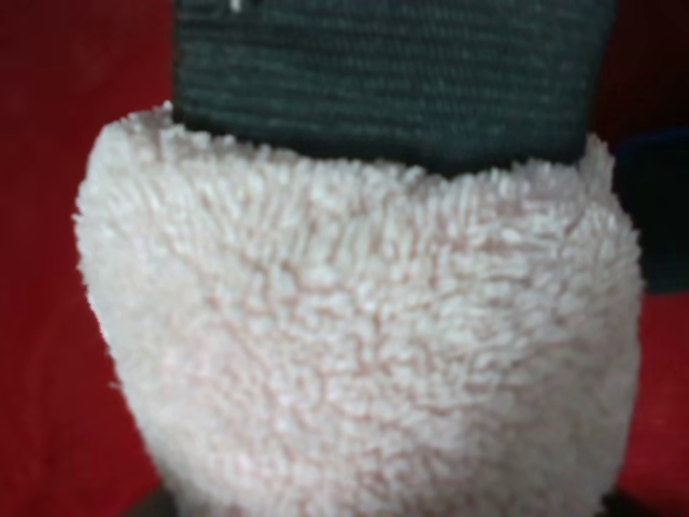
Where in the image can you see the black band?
(388,75)

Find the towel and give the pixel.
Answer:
(355, 345)

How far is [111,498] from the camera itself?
266 millimetres

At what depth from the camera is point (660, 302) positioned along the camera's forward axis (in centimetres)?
21.4

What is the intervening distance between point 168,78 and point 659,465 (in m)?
0.216

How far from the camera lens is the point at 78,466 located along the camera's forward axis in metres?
0.265

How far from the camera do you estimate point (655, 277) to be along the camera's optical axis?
0.669ft

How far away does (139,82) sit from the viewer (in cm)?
22.6

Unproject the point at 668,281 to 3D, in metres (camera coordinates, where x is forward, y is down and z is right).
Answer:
(0.204, 0.008, 0.100)

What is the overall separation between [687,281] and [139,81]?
189 mm

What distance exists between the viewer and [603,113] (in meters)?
0.205

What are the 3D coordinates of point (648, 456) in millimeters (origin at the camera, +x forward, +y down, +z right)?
(230, 70, 106)

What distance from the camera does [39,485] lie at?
0.270 meters

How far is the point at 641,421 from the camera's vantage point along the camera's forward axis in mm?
227
